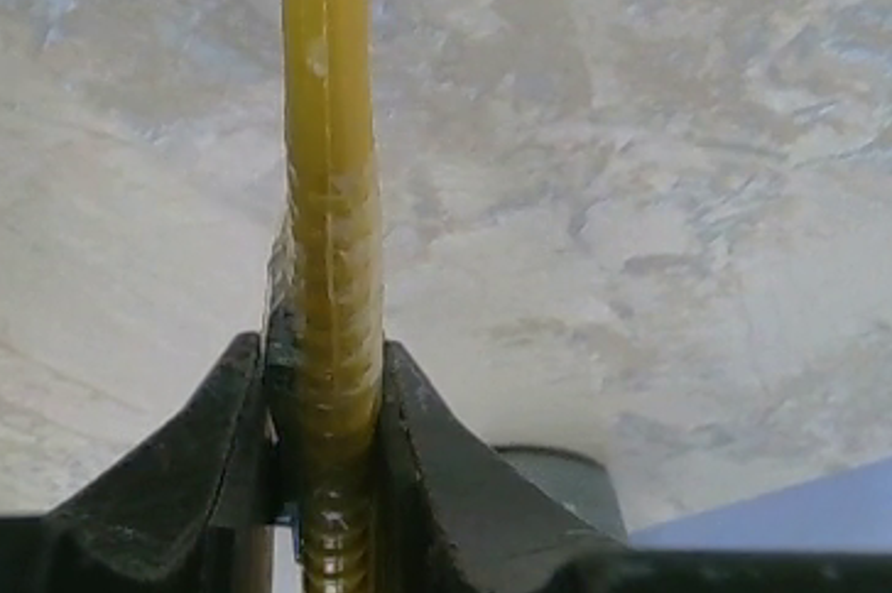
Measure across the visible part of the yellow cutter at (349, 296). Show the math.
Actual size ≈ 1.0 cm
Edges: (295, 298), (381, 295)
Size in pixels = sqrt((381 - 295)^2 + (298 - 295)^2) = 86 px
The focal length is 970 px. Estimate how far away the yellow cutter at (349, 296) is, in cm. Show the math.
Depth = focal length * actual size / size in pixels = 970 * 1.0 / 86 = 11.3 cm
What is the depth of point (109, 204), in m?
0.212
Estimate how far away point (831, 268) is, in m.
0.257
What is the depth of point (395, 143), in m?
0.202
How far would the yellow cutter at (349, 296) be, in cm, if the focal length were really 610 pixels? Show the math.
Depth = focal length * actual size / size in pixels = 610 * 1.0 / 86 = 7.1 cm
